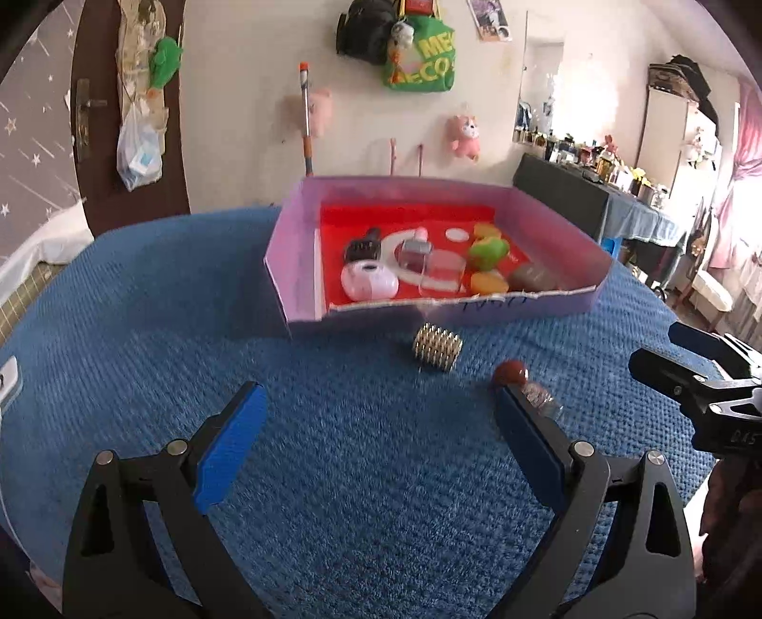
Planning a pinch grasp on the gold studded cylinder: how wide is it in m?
0.031 meters.
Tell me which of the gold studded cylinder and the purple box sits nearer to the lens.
The gold studded cylinder.
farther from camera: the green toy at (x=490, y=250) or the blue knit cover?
The green toy.
